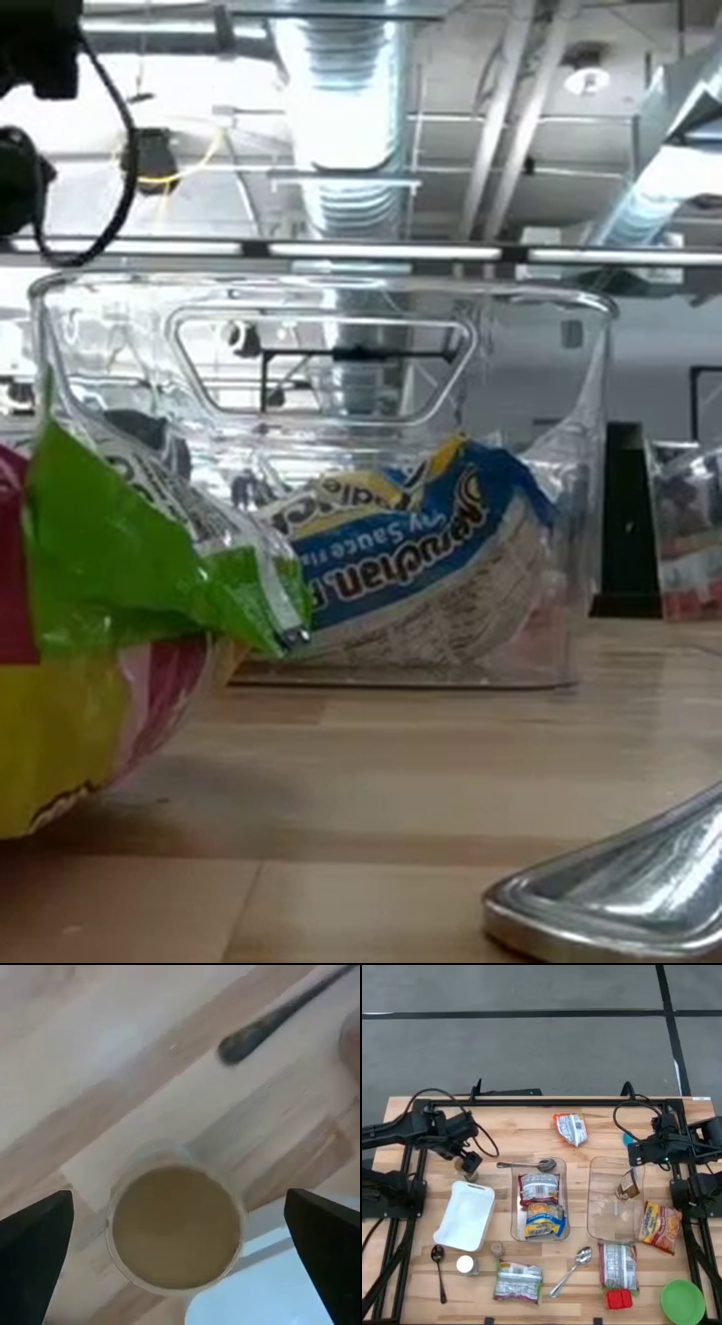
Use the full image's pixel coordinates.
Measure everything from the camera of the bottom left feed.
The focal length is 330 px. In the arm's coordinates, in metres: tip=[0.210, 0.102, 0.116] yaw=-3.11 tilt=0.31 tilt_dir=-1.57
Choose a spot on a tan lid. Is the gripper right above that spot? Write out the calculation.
Tan lid: pixel (176, 1227)
Spot straight below the gripper: (179, 1191)
Error right in the picture: about -0.001 m
Error up in the picture: about -0.016 m
Picture right, in the arm's axes = (cos(yaw), sin(yaw)) = (cos(-3.11), sin(-3.11)) = (-1.000, -0.032)
Picture up, in the arm's axes = (-sin(yaw), cos(yaw)) = (0.032, -1.000)
Move = error right * picture right + error up * picture up = -0.001 * (-1.000, -0.032) + (-0.016) * (0.032, -1.000) = (0.000, 0.016) m
Target = tip + move = (0.210, 0.102) + (0.000, 0.016) = (0.210, 0.118) m
Distance to move = sqrt(0.000^2 + 0.016^2) = 0.016 m
Lined up (within 0.02 m)? 0.016 < 0.02, so yes
